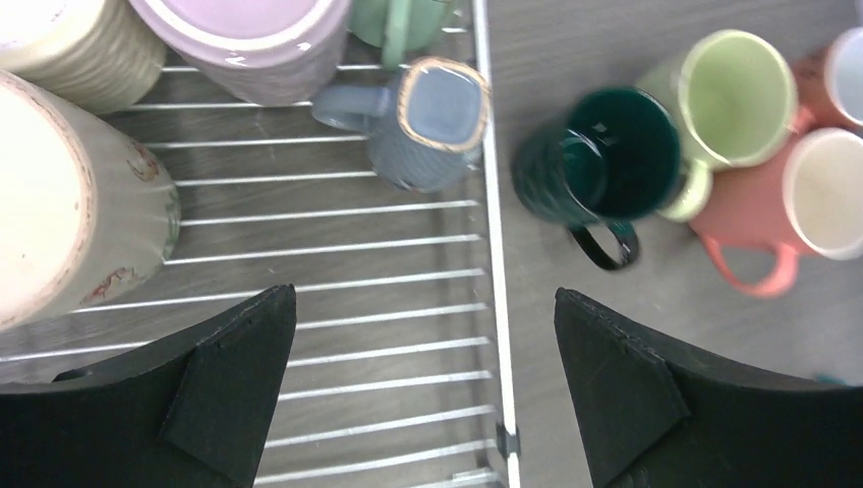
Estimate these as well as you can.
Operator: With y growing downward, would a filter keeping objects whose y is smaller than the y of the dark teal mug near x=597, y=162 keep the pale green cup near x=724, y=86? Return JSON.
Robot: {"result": "yes"}
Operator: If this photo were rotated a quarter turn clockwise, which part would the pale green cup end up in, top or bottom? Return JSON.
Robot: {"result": "bottom"}
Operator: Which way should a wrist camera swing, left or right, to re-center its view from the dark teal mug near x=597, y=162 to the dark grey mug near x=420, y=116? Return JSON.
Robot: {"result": "left"}
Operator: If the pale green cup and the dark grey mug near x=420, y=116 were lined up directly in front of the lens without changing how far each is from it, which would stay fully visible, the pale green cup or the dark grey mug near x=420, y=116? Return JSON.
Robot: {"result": "the dark grey mug"}
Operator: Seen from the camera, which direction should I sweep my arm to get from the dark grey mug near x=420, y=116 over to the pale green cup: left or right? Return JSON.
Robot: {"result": "right"}
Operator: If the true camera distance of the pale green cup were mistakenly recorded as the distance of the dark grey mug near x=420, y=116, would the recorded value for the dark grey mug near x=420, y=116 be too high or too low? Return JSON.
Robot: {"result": "too high"}
